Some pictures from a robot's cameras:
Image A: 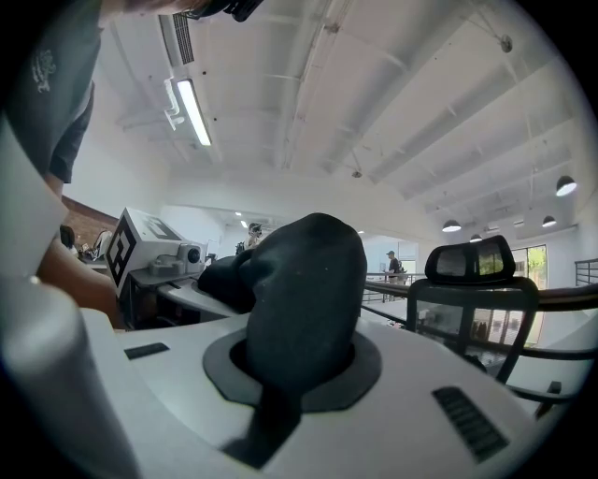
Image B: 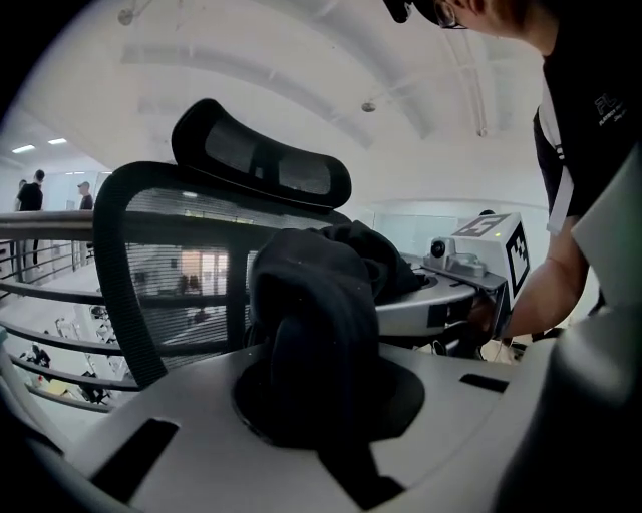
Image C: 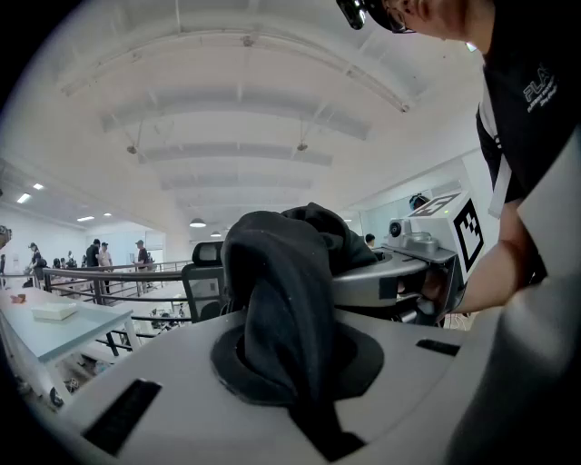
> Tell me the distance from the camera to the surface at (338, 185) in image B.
35 cm
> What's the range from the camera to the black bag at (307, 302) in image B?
7 cm
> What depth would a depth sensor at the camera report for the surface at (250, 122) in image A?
204 cm
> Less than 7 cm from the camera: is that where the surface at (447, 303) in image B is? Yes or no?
No
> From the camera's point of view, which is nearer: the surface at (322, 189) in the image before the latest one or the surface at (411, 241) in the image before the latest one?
The surface at (322, 189) in the image before the latest one
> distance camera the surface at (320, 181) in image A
344 cm
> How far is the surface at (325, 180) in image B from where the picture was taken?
33 cm
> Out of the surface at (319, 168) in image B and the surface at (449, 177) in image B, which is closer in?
The surface at (319, 168) in image B
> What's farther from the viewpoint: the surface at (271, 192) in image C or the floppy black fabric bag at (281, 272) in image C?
The surface at (271, 192) in image C
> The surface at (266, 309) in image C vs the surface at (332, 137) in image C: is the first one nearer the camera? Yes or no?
Yes
